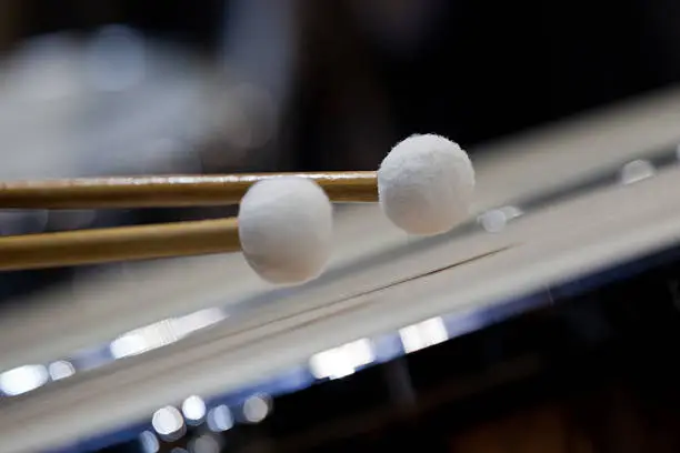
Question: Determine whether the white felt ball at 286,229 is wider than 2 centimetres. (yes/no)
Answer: Yes.

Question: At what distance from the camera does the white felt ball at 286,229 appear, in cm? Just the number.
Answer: 51.3

